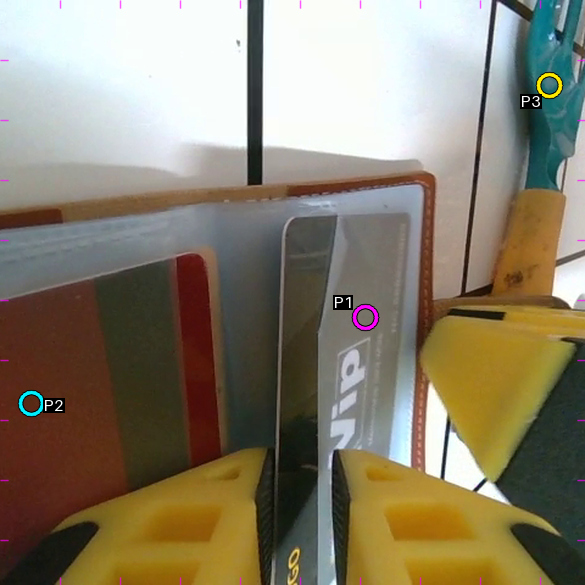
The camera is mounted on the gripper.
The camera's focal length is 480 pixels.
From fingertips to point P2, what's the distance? 52 millimetres
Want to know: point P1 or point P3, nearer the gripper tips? Point P1
